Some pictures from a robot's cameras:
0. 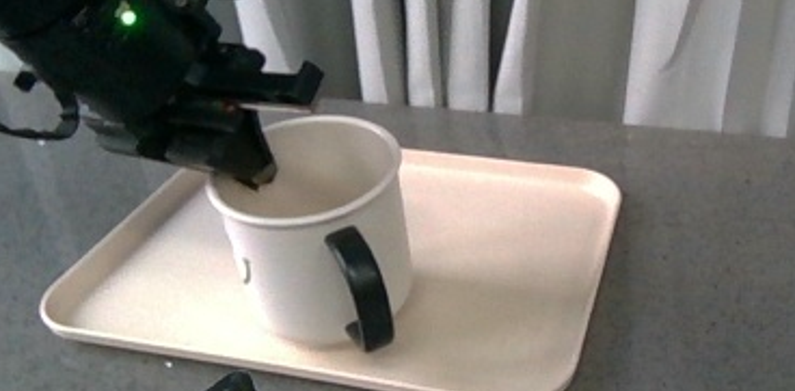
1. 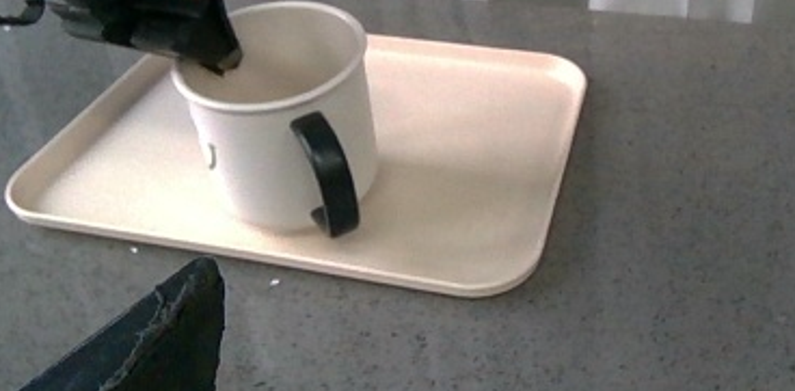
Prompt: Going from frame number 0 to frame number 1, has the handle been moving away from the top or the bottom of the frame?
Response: the bottom

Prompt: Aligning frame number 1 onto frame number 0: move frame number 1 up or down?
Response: down

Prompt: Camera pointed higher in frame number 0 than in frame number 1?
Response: yes

